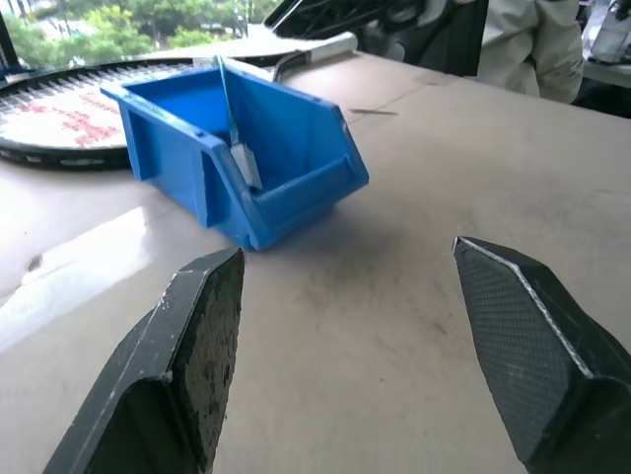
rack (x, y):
not in this picture
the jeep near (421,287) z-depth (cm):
no jeep visible
